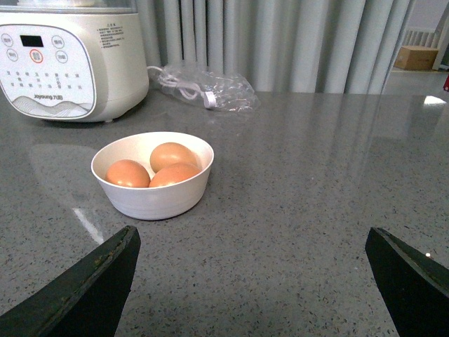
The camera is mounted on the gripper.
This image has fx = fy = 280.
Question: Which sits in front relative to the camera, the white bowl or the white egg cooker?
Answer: The white bowl

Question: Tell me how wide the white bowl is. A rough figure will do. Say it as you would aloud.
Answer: Ten centimetres

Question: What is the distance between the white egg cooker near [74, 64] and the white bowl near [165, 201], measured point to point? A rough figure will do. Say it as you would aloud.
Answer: Twenty-eight centimetres

